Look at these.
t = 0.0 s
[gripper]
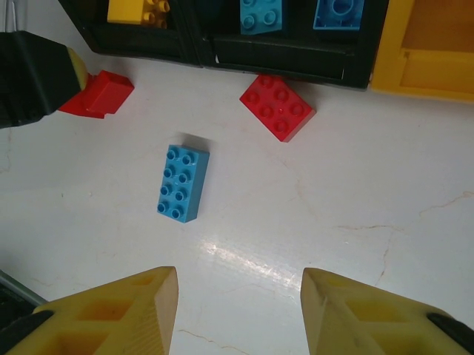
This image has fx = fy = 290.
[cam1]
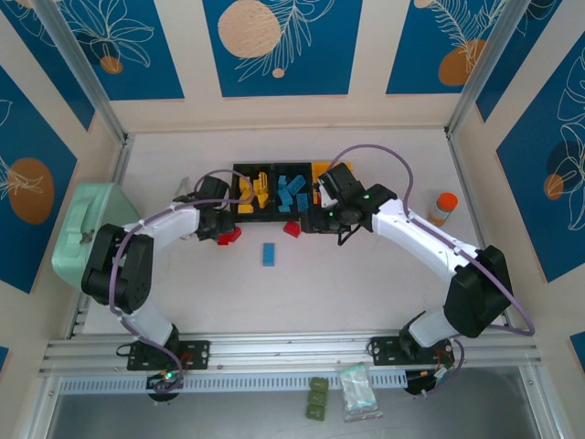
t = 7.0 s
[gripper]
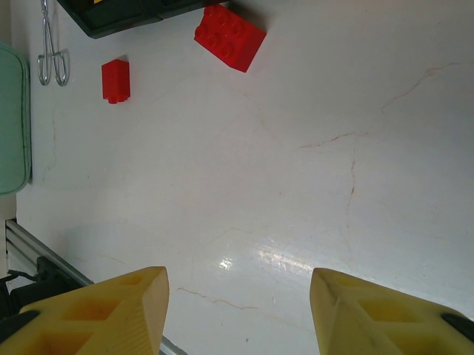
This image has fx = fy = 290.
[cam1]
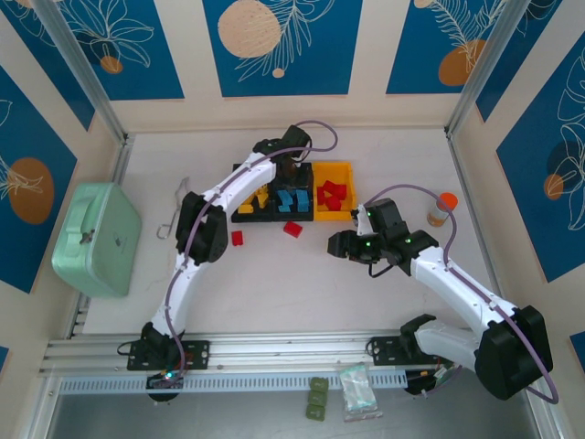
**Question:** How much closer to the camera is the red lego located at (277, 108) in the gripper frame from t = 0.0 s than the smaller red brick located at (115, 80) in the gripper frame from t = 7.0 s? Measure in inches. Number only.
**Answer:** 4.0

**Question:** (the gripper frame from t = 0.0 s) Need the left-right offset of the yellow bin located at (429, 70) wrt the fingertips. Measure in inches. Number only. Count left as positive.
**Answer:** -4.0

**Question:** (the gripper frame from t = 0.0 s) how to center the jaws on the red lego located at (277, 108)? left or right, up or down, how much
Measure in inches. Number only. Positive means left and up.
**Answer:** (-1.1, +0.9)

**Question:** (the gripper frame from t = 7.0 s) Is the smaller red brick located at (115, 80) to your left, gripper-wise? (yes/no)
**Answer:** Yes

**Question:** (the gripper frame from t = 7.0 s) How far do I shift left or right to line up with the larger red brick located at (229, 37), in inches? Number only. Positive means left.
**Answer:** +0.3

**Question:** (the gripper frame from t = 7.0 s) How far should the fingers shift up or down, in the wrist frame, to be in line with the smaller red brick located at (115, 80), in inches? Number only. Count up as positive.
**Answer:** +1.0

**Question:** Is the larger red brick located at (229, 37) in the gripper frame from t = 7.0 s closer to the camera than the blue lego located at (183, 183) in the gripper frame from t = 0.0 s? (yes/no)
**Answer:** Yes

